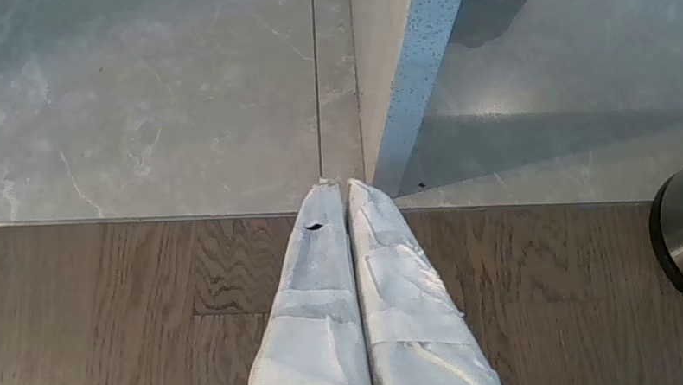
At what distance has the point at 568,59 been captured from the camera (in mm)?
903

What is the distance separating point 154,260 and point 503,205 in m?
0.477

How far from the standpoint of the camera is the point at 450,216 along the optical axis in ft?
2.549

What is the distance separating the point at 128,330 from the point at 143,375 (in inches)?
2.41

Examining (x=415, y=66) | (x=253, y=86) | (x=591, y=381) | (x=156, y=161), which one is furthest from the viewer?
(x=253, y=86)

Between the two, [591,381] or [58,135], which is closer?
[591,381]

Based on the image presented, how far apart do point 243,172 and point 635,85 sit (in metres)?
0.597

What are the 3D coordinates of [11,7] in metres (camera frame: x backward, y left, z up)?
(-0.899, 0.545, 0.305)

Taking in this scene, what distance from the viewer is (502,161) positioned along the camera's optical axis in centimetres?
81.9

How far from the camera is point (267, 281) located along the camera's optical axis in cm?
71.7

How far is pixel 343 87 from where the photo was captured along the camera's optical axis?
0.862 metres

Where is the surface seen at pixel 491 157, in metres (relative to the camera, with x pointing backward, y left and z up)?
(-0.821, -0.208, 0.048)

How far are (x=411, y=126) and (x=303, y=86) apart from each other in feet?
0.958

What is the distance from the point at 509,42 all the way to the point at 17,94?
2.493 feet

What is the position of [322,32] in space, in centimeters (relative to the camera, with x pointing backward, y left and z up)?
(-90.8, 3.3, 25.1)

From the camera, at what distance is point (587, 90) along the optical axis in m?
0.879

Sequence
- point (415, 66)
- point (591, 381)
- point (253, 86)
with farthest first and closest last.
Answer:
point (253, 86), point (591, 381), point (415, 66)

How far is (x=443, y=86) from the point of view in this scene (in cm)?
87.0

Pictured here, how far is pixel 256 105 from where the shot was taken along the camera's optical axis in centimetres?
84.0

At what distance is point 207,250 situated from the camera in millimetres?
732

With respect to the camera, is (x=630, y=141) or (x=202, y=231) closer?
(x=202, y=231)

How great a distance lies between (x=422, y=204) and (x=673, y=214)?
12.15 inches

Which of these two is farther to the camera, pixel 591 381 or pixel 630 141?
pixel 630 141
